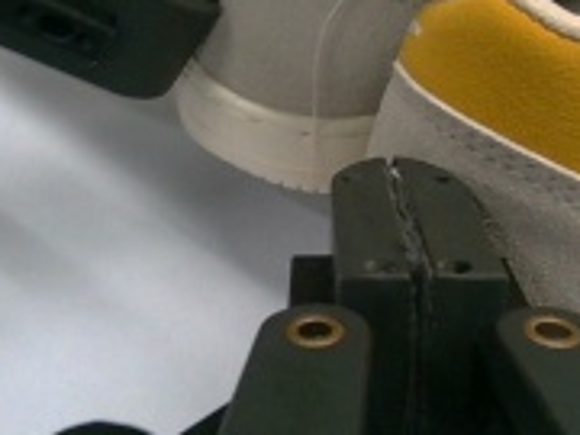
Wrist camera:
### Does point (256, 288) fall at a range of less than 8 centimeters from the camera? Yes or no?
No

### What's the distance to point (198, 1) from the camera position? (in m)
~0.128 meters

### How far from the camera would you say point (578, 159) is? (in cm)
~10.0 centimeters

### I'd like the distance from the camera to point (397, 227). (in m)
~0.083 meters

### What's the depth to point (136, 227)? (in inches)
~6.9 inches

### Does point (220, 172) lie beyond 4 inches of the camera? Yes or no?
Yes

